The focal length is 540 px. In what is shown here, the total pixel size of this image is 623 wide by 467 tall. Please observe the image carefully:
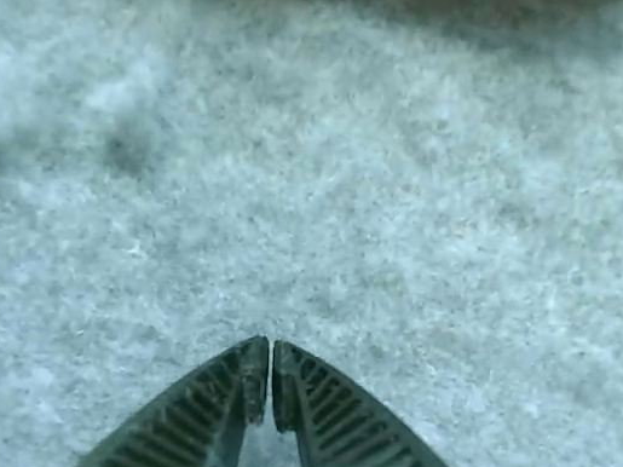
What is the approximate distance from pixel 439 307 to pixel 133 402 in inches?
3.11

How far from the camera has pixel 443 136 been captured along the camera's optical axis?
145 mm

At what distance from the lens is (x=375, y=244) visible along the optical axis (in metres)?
0.14

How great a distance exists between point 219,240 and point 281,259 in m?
0.02

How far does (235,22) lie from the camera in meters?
0.15

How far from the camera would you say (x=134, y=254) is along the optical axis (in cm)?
13.7

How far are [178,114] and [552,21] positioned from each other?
10.5 cm

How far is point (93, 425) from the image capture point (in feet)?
0.42

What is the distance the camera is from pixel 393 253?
140 millimetres

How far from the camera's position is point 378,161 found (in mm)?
144

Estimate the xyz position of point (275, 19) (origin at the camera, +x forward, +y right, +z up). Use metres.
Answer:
(0.149, -0.010, 0.057)

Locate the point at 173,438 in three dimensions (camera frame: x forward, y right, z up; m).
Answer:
(0.091, -0.023, -0.035)

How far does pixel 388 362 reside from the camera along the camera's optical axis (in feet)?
0.44

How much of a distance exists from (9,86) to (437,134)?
112 mm

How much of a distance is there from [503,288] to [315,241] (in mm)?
50

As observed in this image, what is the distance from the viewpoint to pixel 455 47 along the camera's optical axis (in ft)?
0.49

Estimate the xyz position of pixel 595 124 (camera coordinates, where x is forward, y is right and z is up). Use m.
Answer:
(0.149, 0.076, 0.029)

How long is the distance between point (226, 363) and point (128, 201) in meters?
0.05
